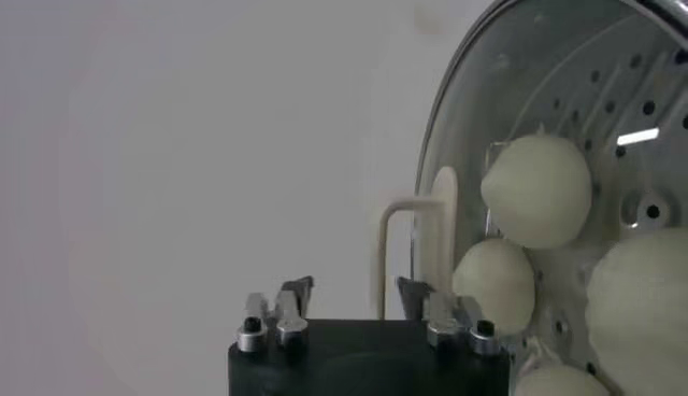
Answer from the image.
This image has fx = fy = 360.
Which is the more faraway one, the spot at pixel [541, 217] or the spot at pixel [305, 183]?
the spot at pixel [305, 183]
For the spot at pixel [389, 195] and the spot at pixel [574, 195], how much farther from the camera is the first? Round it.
12 inches
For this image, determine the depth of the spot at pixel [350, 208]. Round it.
21 inches
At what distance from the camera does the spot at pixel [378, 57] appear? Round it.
21 inches
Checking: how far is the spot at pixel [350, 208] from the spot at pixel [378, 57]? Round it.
9 inches
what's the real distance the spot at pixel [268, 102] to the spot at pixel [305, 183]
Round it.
5 inches
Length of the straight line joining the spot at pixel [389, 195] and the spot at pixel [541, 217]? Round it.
12 inches
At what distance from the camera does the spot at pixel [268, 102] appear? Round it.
21 inches
